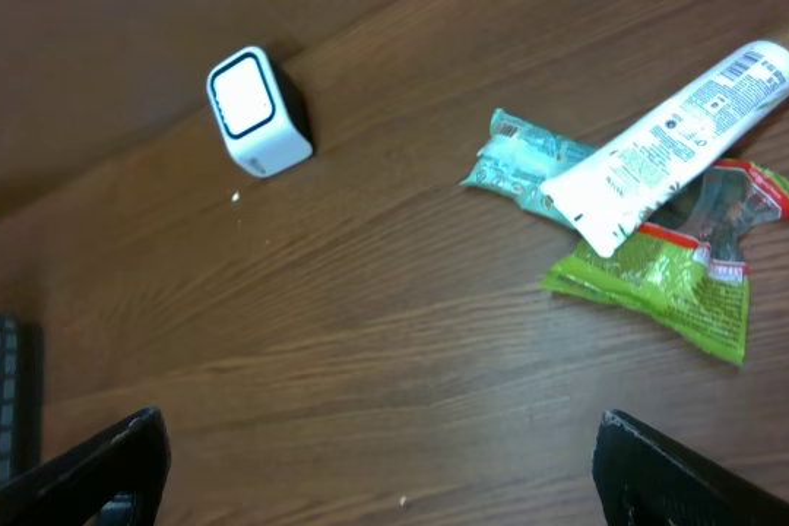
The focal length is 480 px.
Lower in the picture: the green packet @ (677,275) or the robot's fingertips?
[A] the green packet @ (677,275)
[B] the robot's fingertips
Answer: B
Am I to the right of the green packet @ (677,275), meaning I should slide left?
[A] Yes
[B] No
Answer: B
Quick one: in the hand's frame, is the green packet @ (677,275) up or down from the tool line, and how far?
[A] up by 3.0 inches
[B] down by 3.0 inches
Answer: B
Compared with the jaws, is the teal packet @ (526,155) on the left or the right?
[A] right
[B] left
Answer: A
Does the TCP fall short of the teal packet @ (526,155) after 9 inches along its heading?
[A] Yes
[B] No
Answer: A
